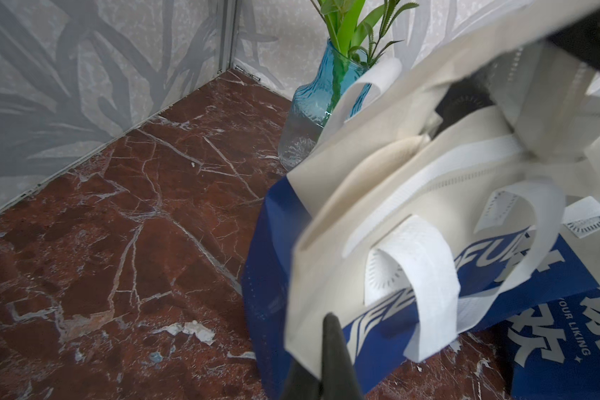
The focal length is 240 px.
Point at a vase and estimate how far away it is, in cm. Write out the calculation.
Location: (317, 96)
Opposite edges: (278, 155), (346, 56)
Size in pixels = √((346 - 278)² + (155 - 56)²) = 120 px
Actual size ≈ 18.3 cm
Depth = focal length × actual size / size in pixels = 240 × 18.3 / 120 = 36.6 cm
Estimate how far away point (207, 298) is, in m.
0.258
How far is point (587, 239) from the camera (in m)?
0.226
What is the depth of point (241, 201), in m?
0.347
